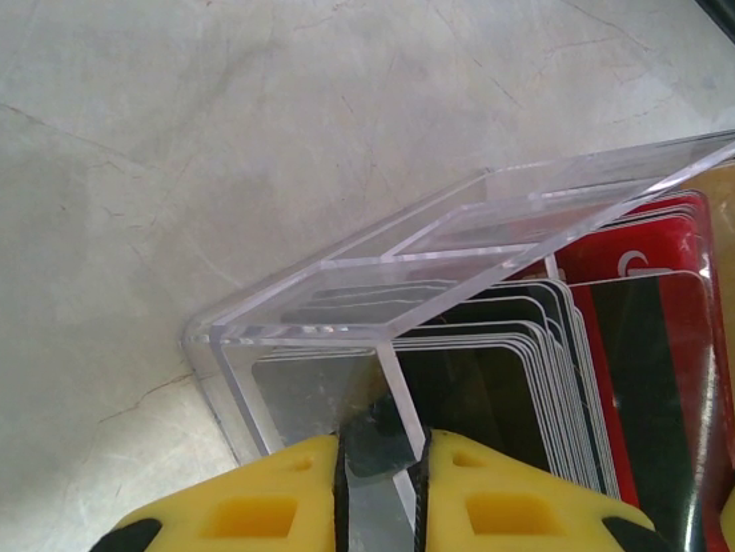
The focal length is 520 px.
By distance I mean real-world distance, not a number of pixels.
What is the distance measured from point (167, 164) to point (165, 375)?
0.136ft

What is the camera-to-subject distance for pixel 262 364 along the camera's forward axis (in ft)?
0.33

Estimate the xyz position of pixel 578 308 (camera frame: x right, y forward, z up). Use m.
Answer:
(0.039, 0.095, -0.006)

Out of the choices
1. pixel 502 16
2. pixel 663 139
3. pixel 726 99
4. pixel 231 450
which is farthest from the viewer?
pixel 726 99

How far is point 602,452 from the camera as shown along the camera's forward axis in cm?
9.5

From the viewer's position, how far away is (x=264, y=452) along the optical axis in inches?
4.45

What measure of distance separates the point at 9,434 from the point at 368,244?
0.259ft

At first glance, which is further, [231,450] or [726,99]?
[726,99]

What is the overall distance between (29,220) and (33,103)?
0.02 m

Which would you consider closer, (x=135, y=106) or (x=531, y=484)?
(x=531, y=484)

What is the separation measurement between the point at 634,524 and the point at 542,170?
0.11 metres

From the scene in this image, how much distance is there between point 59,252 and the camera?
0.09 m

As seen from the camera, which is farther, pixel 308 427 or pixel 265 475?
pixel 308 427

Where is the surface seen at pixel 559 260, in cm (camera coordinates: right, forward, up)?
(3.8, 10.2, 0.3)

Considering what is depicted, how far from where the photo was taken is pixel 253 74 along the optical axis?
0.11 m

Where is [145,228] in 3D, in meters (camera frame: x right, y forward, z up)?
(-0.042, 0.100, 0.009)

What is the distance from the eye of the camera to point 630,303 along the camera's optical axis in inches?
3.68

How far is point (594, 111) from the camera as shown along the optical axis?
178 mm

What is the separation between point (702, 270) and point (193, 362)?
100 millimetres

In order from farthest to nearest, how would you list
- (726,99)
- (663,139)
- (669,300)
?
(726,99)
(663,139)
(669,300)

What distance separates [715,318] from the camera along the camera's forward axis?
97mm

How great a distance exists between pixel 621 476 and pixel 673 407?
1.7cm

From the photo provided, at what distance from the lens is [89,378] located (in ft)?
0.32
